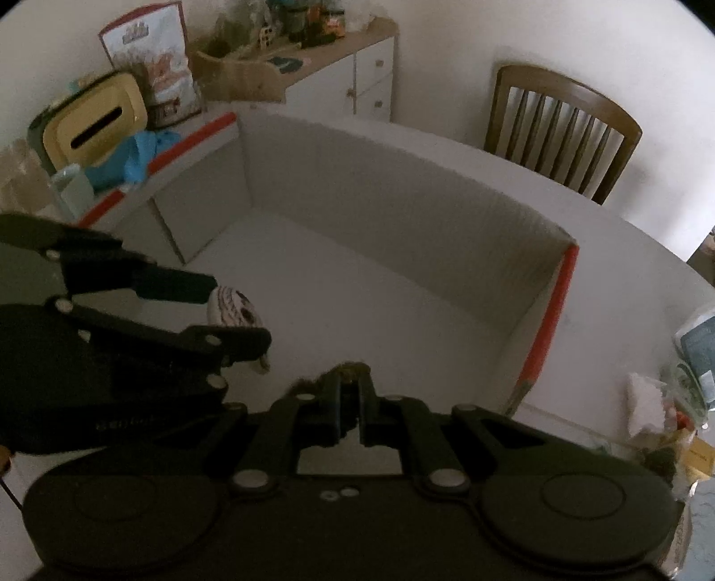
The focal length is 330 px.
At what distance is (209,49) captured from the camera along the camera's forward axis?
490 millimetres

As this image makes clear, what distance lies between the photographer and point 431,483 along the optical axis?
0.178 feet

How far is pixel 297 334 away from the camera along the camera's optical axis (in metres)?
0.239

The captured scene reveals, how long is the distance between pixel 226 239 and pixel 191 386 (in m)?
0.228

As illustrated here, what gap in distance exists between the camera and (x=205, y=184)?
0.815 feet

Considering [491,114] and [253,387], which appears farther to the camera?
[491,114]

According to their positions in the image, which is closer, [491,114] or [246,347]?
[246,347]

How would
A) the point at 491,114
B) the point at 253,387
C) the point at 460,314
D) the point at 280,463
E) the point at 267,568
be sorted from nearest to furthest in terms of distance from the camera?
the point at 267,568, the point at 280,463, the point at 253,387, the point at 460,314, the point at 491,114

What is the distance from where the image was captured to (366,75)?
70.3 cm

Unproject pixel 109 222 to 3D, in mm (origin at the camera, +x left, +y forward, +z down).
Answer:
(171, 186, -58)

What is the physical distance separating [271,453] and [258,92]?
0.577 meters

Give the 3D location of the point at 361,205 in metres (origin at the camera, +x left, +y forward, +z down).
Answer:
(-0.008, 0.237, -0.072)

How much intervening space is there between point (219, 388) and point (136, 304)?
20.2cm

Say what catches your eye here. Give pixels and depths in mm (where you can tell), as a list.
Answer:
- box [402, 192]: 206 mm
- strand [351, 369]
- yellow slotted container [96, 123]: 322 mm

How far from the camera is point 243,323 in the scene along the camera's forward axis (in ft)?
0.545

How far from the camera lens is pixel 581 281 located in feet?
0.866

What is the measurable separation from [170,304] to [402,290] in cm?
19.4

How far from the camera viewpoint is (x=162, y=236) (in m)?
0.238
